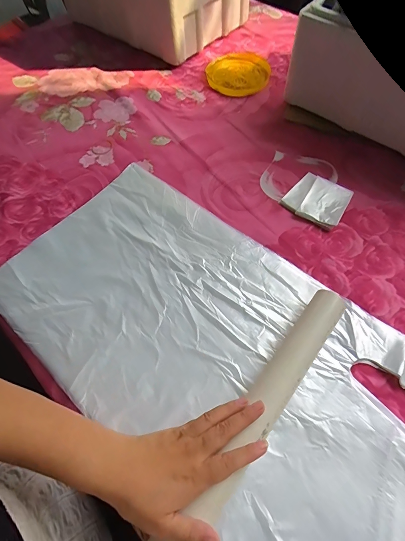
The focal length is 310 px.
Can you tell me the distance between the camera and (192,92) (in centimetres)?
65.6

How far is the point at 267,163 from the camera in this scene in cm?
54.9

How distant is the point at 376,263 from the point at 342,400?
0.201 meters

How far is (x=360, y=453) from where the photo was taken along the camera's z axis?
32.6cm

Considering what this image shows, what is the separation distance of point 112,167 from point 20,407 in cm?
41.4

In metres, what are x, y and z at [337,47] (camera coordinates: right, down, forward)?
(0.215, -0.355, 0.495)

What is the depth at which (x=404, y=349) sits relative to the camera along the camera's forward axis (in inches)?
14.59

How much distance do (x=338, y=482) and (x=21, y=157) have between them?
687 mm

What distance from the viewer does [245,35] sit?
749 millimetres

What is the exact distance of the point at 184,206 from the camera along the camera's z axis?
49.9 cm

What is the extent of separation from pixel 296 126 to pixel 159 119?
26.8 cm

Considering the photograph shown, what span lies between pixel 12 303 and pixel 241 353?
31.9cm

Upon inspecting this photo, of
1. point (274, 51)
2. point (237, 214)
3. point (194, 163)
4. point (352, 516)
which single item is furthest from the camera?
point (274, 51)

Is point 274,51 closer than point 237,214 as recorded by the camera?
No

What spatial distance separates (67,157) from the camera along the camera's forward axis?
577mm

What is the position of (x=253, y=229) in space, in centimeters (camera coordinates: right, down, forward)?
(7.9, -6.3, 48.4)

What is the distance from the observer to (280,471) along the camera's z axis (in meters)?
0.323

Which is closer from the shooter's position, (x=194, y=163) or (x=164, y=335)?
(x=164, y=335)

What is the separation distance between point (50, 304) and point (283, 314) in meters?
0.316

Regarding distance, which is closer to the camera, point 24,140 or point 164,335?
point 164,335

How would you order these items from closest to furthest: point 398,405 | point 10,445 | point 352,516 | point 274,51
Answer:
1. point 10,445
2. point 352,516
3. point 398,405
4. point 274,51

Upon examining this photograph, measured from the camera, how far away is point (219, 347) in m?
0.393

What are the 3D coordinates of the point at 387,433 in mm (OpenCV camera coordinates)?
(198, 173, 332)
